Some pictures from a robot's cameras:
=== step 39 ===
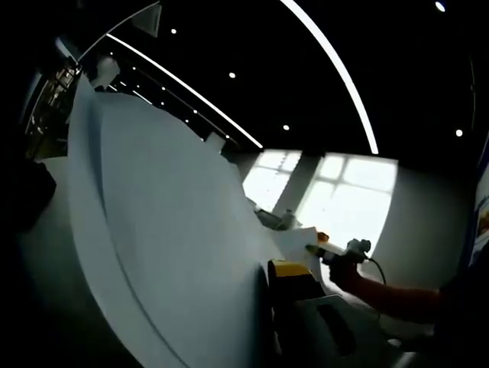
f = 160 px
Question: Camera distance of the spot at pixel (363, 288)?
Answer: It's about 0.31 m away.

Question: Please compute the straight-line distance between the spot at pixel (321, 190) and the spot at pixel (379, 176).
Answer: Somewhere around 1.19 m.

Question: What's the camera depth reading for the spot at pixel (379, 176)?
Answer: It's 2.19 m away.

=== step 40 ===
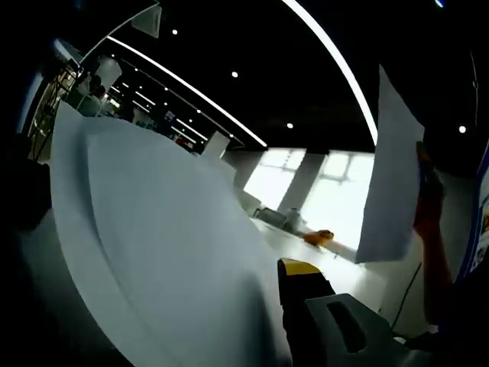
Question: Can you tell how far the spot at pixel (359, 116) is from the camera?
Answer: It's 2.11 m away.

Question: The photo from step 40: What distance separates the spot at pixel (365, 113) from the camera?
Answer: Around 1.60 m.

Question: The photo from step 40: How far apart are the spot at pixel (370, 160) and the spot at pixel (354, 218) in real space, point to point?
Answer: 1.14 m

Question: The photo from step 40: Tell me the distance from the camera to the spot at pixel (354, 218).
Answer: 2.24 m.

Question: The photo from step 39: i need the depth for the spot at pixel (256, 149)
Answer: 5.67 m.

